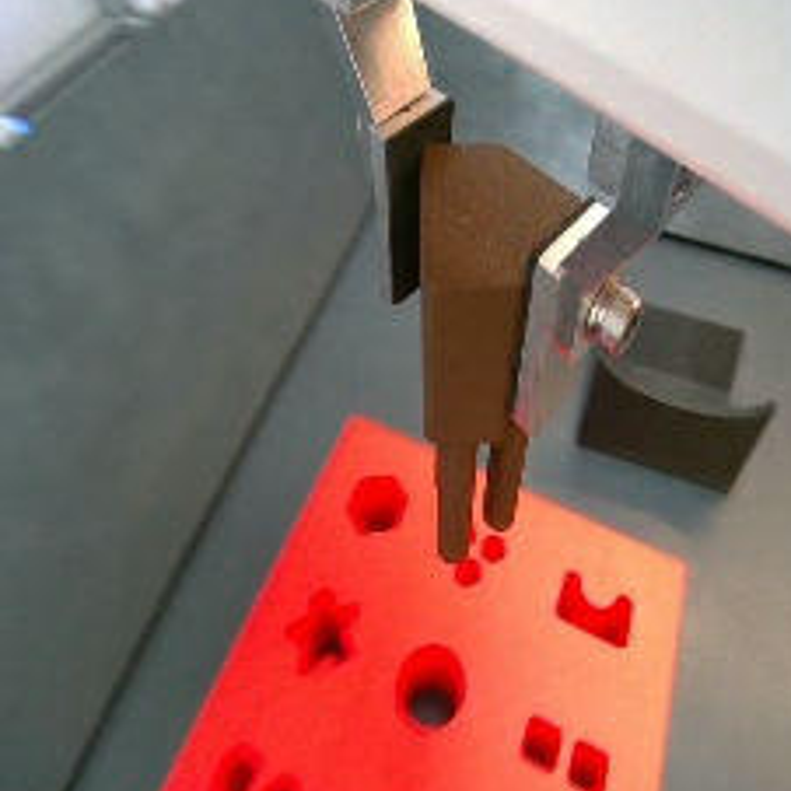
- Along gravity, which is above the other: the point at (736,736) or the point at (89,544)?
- the point at (89,544)
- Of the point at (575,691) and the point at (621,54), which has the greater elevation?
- the point at (621,54)
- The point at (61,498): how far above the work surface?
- 6.8 centimeters
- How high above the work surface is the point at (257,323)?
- 3.1 centimeters
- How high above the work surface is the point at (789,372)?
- 0.0 centimeters
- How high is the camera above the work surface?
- 34.3 centimeters
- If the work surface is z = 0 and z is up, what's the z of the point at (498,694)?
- 4.9 centimeters
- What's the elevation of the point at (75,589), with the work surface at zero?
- 4.3 centimeters
